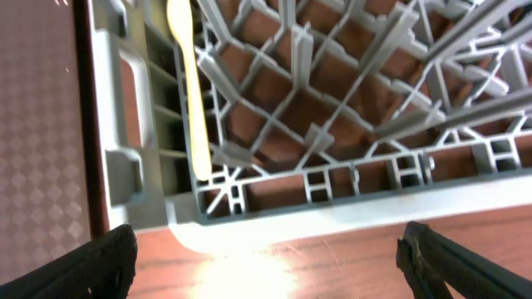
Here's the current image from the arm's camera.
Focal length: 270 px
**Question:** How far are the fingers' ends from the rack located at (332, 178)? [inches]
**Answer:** 5.3 inches.

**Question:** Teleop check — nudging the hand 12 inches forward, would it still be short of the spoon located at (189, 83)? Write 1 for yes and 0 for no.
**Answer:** 0

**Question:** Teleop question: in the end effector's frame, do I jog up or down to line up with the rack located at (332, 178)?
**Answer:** Down.

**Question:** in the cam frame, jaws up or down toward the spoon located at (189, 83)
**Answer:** Up.

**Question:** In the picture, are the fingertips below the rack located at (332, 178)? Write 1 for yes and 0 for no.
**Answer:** 1.

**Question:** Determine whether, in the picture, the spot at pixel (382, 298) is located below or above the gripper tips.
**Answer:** Below.

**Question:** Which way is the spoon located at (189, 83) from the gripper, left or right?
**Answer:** Left.

